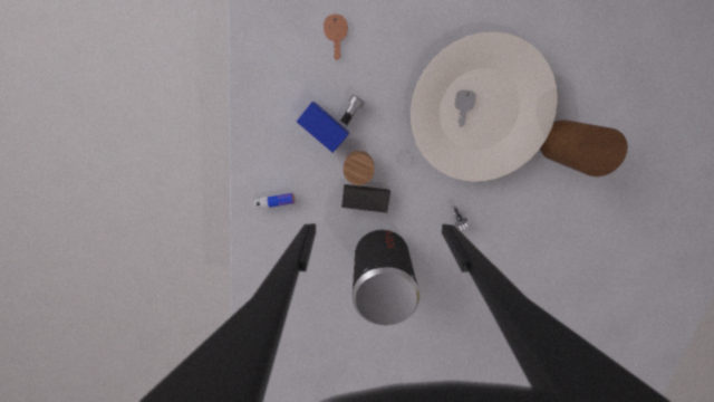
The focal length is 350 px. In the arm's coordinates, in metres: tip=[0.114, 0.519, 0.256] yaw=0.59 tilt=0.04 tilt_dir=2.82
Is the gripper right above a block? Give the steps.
Block: pixel (322, 126)
Going straight down, the gripper lands at: (370, 135)
Offset right in the image ≈ -0.056 m
Offset up in the image ≈ 0.012 m
Image right, in the arm's axes = (cos(yaw), sin(yaw)) = (cos(0.59), sin(0.59)) = (0.831, 0.556)
Image up, in the arm's axes = (-sin(yaw), cos(yaw)) = (-0.556, 0.831)
Move = offset right × image right + offset up × image up = -0.056 × (0.831, 0.556) + 0.012 × (-0.556, 0.831) = (-0.053, -0.021) m
Target = tip + move = (0.114, 0.519) + (-0.053, -0.021) = (0.061, 0.498) m
Distance to move = √((-0.053)² + (-0.021)²) = 0.057 m
Lined up (within 0.02 m)? 0.057 ≥ 0.02, so no
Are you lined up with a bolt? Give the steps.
Bolt: pixel (351, 108)
Going straight down, the gripper lands at: (370, 135)
Offset right in the image ≈ -0.023 m
Offset up in the image ≈ 0.032 m
Image right, in the arm's axes = (cos(yaw), sin(yaw)) = (cos(0.59), sin(0.59)) = (0.831, 0.556)
Image up, in the arm's axes = (-sin(yaw), cos(yaw)) = (-0.556, 0.831)
Move = offset right × image right + offset up × image up = -0.023 × (0.831, 0.556) + 0.032 × (-0.556, 0.831) = (-0.037, 0.014) m
Target = tip + move = (0.114, 0.519) + (-0.037, 0.014) = (0.077, 0.533) m
Distance to move = √((-0.037)² + 0.014²) = 0.040 m
Lined up (within 0.02 m)? 0.040 ≥ 0.02, so no
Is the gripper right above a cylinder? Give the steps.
Cylinder: pixel (358, 168)
Going straight down, the gripper lands at: (370, 135)
Offset right in the image ≈ -0.014 m
Offset up in the image ≈ -0.036 m
Image right, in the arm's axes = (cos(yaw), sin(yaw)) = (cos(0.59), sin(0.59)) = (0.831, 0.556)
Image up, in the arm's axes = (-sin(yaw), cos(yaw)) = (-0.556, 0.831)
Move = offset right × image right + offset up × image up = -0.014 × (0.831, 0.556) + (-0.036) × (-0.556, 0.831) = (0.008, -0.038) m
Target = tip + move = (0.114, 0.519) + (0.008, -0.038) = (0.122, 0.481) m
Distance to move = √(0.008² + (-0.038)²) = 0.039 m
Lined up (within 0.02 m)? 0.039 ≥ 0.02, so no
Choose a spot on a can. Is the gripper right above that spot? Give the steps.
Can: pixel (384, 279)
Going straight down, the gripper lands at: (370, 135)
Offset right in the image ≈ 0.016 m
Offset up in the image ≈ -0.136 m
Image right, in the arm's axes = (cos(yaw), sin(yaw)) = (cos(0.59), sin(0.59)) = (0.831, 0.556)
Image up, in the arm's axes = (-sin(yaw), cos(yaw)) = (-0.556, 0.831)
Move = offset right × image right + offset up × image up = 0.016 × (0.831, 0.556) + (-0.136) × (-0.556, 0.831) = (0.089, -0.104) m
Target = tip + move = (0.114, 0.519) + (0.089, -0.104) = (0.203, 0.415) m
Distance to move = √(0.089² + (-0.104)²) = 0.137 m
Lined up (within 0.02 m)? 0.137 ≥ 0.02, so no
